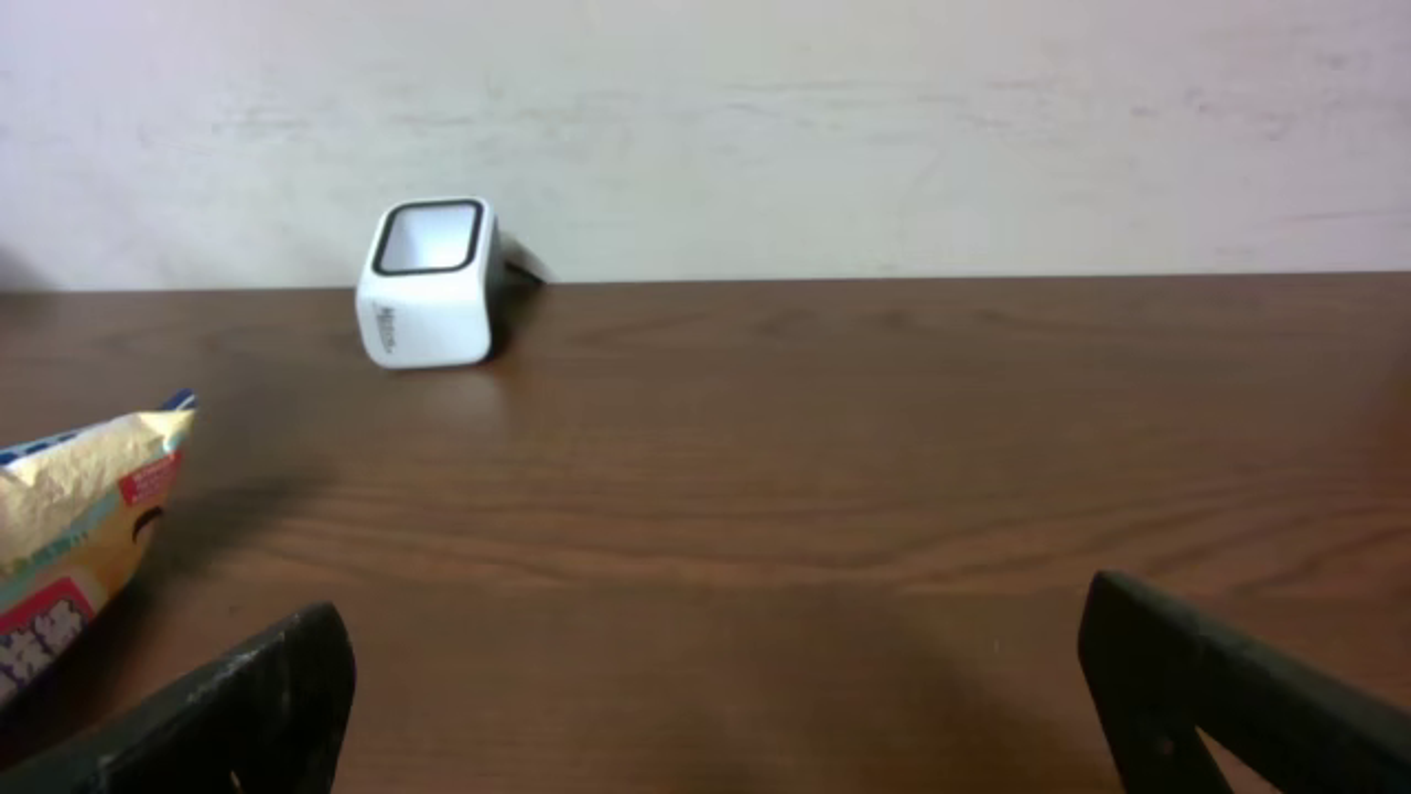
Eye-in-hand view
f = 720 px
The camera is 242 millimetres above the table.
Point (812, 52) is 175 millimetres above the table.
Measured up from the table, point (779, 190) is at 77 millimetres.
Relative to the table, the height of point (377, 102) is 153 millimetres.
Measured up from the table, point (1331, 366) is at 0 millimetres.
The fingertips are 162 millimetres off the table.
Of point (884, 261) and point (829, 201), point (829, 201) is higher.
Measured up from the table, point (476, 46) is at 188 millimetres.
